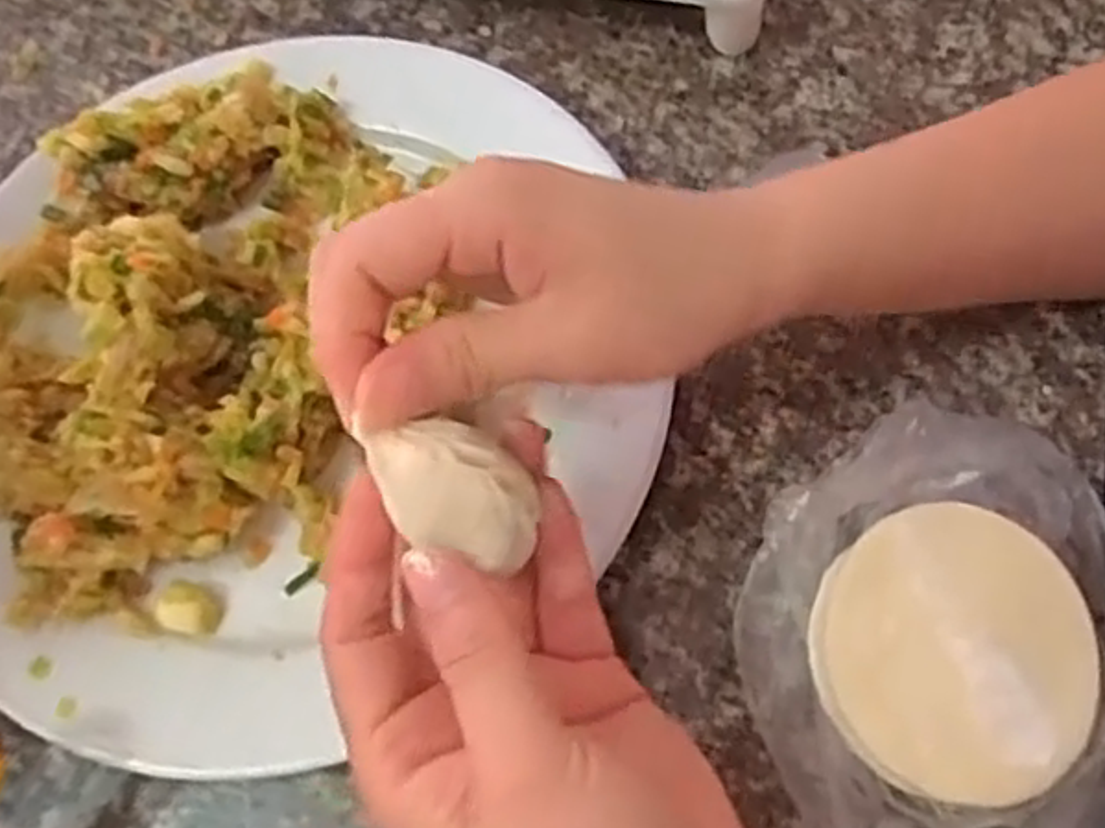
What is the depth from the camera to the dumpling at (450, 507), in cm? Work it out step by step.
Edges: (374, 485), (537, 486)
Real size across the view: about 3.9 cm
Size in pixels = sqrt((537 - 374)^2 + (486 - 485)^2) = 163 px
Focal length: about 1140 px
Depth = focal length * real size / size in pixels = 1140 * 3.9 / 163 = 27.3 cm
